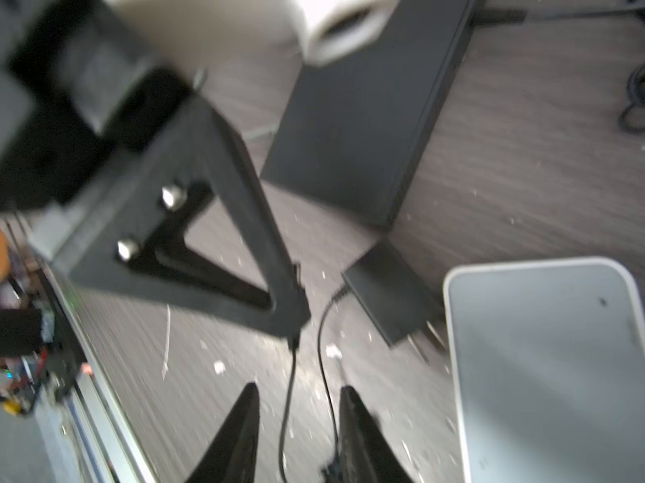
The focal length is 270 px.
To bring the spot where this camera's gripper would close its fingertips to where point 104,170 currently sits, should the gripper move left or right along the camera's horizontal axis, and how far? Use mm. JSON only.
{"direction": "left", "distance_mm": 50}

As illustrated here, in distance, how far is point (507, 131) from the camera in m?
0.17

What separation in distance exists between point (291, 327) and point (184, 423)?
20.4 cm

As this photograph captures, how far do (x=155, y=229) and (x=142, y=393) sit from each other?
263mm

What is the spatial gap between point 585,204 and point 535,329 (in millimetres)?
69

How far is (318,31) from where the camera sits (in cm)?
8.5

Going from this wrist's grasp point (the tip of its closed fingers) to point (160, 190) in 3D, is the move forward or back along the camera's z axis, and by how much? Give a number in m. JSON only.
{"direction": "back", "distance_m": 0.021}

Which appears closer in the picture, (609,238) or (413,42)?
(609,238)

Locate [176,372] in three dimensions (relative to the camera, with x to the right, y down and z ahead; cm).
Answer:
(-13.6, 11.4, 24.0)

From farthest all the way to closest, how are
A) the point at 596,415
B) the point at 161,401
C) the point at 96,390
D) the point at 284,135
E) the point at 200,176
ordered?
the point at 96,390
the point at 161,401
the point at 284,135
the point at 596,415
the point at 200,176

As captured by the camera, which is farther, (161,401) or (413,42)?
(161,401)

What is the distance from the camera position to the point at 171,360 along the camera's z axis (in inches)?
9.68

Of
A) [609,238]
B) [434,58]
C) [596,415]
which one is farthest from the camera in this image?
[434,58]

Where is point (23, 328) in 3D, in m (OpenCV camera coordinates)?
(-0.368, 0.100, 0.299)

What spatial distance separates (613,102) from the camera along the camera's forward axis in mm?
152

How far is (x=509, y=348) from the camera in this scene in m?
0.13

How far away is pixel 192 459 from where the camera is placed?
217 mm

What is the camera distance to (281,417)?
0.629 feet

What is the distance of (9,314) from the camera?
0.969 feet

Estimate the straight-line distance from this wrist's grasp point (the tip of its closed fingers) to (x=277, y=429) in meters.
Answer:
0.13

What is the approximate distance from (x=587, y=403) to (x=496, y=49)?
7.17 inches

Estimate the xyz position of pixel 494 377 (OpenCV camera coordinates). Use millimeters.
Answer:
(79, 59, 132)

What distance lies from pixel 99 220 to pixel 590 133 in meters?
0.22

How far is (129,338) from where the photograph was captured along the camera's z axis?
276 mm

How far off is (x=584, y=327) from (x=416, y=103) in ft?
0.43

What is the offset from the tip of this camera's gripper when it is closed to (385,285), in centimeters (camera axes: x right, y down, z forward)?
(4.4, -2.8, 6.2)

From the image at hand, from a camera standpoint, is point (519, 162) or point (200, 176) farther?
point (519, 162)
